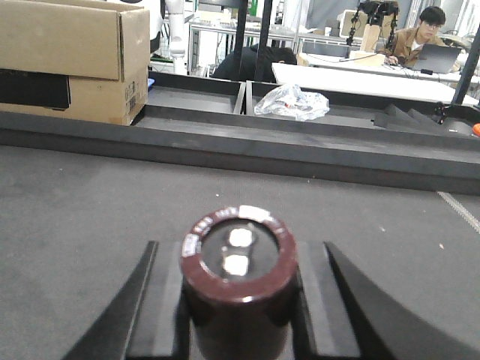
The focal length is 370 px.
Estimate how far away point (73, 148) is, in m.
0.79
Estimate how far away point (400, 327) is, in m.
0.07
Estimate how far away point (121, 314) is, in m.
0.08
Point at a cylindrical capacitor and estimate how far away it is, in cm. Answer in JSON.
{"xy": [238, 264], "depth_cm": 9.4}
